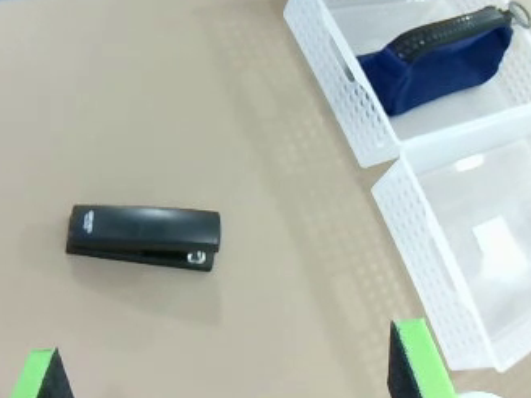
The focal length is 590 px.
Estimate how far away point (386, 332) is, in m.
0.496
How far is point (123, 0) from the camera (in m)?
0.571
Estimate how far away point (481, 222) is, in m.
0.571
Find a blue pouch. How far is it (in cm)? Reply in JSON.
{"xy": [444, 59], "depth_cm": 56.7}
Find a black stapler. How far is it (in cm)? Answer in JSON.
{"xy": [149, 237], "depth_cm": 42.7}
